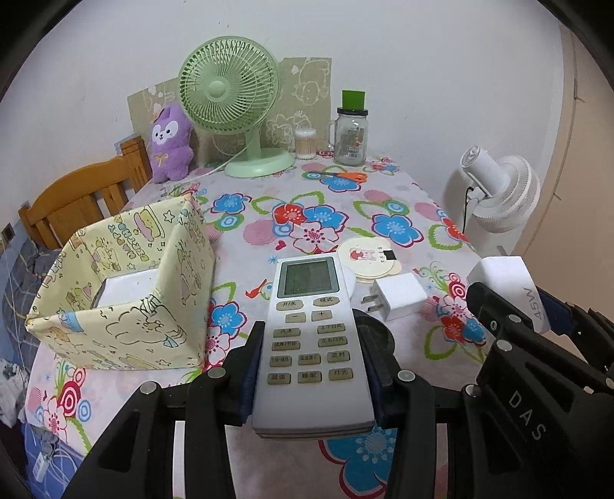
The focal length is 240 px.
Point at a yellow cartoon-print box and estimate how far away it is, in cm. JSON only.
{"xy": [127, 307], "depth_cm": 11.6}
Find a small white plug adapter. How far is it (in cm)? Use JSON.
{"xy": [397, 298], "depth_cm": 21.2}
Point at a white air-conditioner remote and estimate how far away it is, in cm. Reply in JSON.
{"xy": [311, 346], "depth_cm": 9.6}
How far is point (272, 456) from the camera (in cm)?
13.5
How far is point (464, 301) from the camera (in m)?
0.233
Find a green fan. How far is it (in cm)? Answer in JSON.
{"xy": [234, 104], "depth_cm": 33.7}
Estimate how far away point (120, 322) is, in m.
0.119
